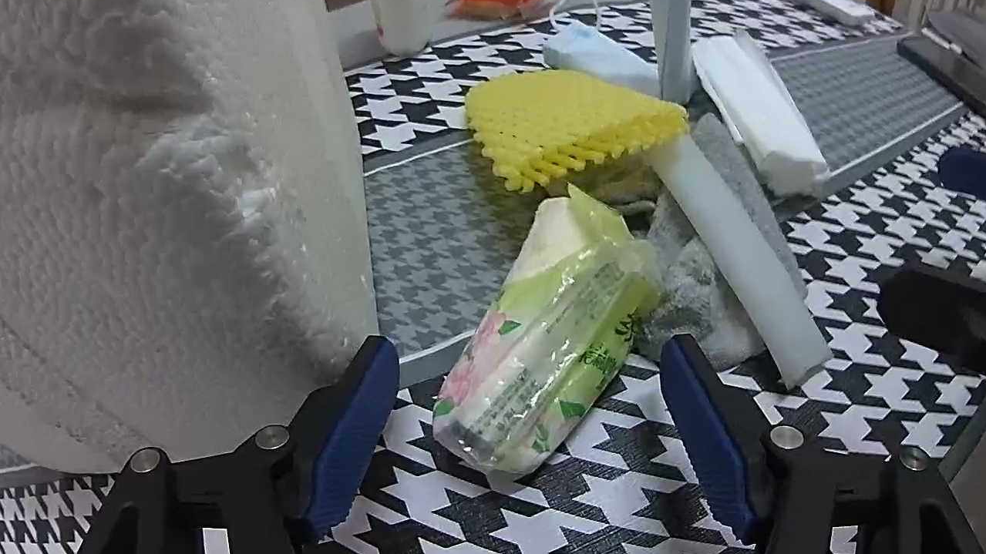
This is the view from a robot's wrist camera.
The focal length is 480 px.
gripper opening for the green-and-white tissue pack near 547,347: 4 centimeters.
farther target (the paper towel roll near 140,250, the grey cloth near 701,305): The grey cloth.
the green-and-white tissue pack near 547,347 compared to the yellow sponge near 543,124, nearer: The green-and-white tissue pack.
